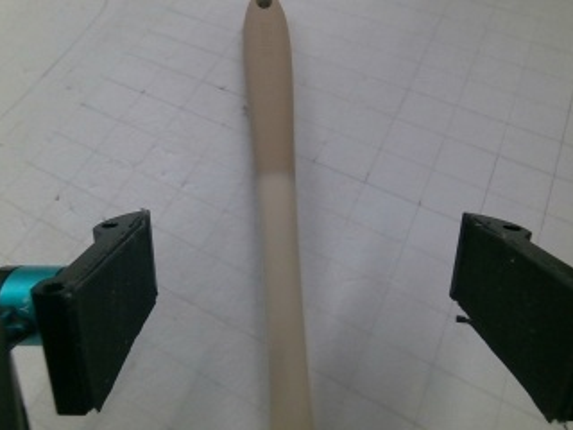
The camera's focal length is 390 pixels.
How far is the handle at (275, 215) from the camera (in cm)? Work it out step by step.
Real size ~ 1.6 cm
Opposite edges: (257, 216), (295, 214)
Size in the image = sqrt((295 - 257)**2 + (216 - 214)**2) = 38 px
Depth = focal length * real size / size in the image = 390 * 1.6 / 38 = 16.4 cm
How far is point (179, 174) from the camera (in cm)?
17.5
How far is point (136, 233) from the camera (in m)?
0.094
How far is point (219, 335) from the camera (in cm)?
14.4
